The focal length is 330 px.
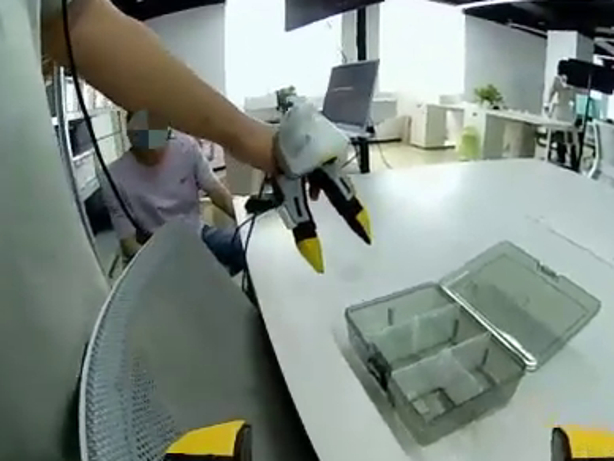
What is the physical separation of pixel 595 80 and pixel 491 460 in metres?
4.000

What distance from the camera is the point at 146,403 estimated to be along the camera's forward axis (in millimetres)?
185

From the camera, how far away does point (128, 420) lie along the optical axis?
0.153 metres

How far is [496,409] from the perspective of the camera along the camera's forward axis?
24.1 centimetres

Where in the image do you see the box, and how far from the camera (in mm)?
[431, 358], 256 mm

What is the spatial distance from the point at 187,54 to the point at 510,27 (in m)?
4.774

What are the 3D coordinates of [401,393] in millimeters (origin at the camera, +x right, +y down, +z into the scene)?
(72, 131, 237)

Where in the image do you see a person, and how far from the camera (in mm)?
(151,181), 1138 mm

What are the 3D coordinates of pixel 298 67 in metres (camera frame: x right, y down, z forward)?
(-0.213, -2.043, 3.861)

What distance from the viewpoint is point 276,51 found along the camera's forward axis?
374.9 centimetres

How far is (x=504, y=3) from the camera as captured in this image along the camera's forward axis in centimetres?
363.1

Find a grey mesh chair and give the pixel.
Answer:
[159, 371]

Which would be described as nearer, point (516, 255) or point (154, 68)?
point (154, 68)

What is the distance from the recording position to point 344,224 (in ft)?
2.192

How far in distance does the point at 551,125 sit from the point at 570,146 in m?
0.585

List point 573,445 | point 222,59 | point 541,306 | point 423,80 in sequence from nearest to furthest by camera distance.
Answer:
point 573,445
point 541,306
point 222,59
point 423,80

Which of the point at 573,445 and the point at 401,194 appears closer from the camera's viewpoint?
the point at 573,445

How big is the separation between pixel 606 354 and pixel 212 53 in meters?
4.390

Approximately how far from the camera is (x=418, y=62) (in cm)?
411.6

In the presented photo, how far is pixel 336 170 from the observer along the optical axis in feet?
1.459

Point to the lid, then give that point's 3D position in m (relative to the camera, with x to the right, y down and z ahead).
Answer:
(526, 300), at (0.238, 0.072, 0.303)
